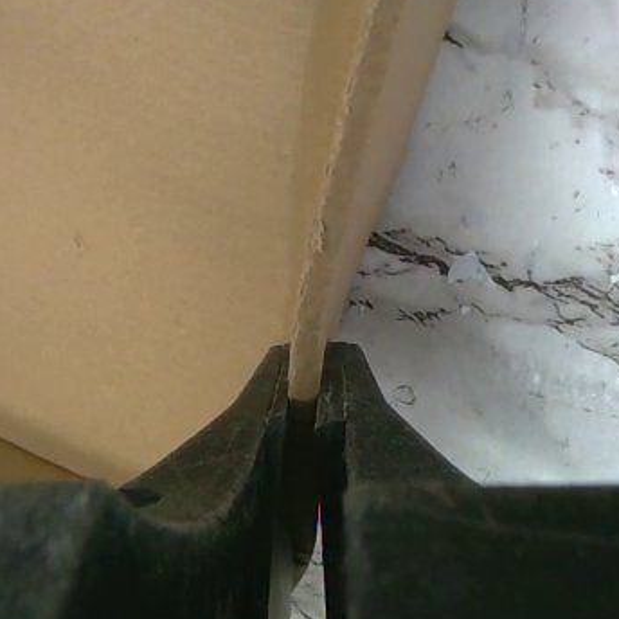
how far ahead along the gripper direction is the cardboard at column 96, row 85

Around 6.1 cm.

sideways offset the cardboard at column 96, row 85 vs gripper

5.2 cm to the left.

